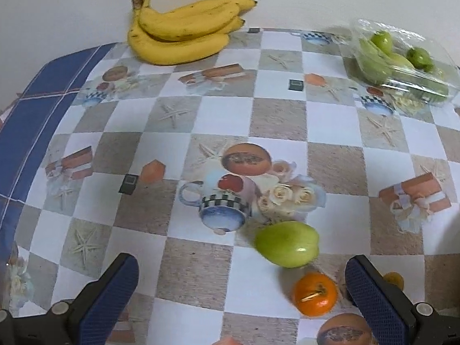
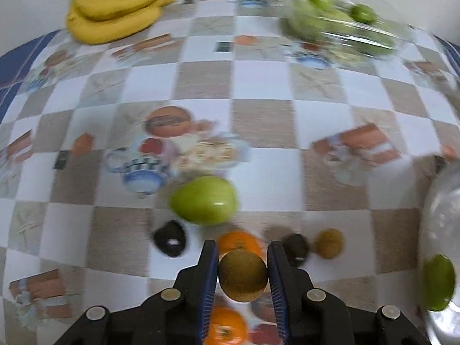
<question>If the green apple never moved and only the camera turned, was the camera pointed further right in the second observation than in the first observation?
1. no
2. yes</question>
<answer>2</answer>
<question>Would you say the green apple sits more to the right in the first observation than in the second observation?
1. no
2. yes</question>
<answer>2</answer>
